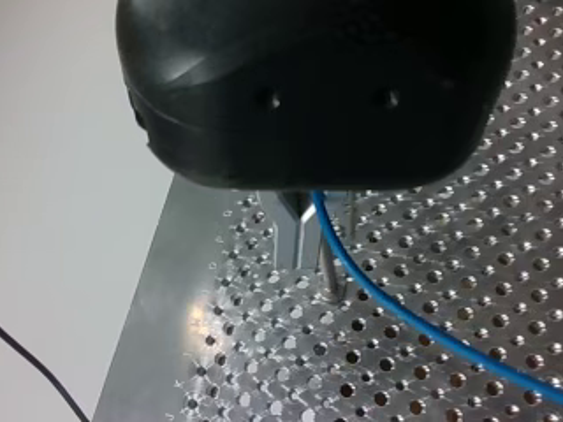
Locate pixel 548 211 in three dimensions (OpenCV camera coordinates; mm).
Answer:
(168, 1, 349)

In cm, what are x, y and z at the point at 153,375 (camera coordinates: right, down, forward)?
(-8.2, 10.6, 33.9)

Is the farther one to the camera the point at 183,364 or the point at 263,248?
the point at 263,248

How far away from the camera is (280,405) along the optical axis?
32.2cm

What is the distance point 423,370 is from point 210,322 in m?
0.14

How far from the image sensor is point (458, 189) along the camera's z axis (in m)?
0.36

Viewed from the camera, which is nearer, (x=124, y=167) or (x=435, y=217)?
(x=435, y=217)

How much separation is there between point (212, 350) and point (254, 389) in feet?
0.12

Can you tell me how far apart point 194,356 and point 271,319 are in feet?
0.18

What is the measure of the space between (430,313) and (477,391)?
0.05 meters

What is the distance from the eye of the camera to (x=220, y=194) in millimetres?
388

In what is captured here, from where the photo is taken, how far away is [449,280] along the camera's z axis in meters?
0.34

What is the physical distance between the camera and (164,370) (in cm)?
33.9

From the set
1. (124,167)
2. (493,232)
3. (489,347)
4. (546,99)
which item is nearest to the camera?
(489,347)

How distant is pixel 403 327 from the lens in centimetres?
33.0

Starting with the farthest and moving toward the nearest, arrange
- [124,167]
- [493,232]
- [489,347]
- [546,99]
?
[124,167] > [546,99] > [493,232] > [489,347]

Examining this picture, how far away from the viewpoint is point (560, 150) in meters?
0.36

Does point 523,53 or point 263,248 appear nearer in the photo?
point 263,248

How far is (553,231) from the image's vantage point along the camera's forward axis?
0.34m

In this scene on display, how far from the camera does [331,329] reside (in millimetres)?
336

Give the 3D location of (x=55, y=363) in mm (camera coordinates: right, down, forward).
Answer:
(-157, 106, 364)

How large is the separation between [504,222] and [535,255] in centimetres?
2.8

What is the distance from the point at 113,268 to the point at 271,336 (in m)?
0.13
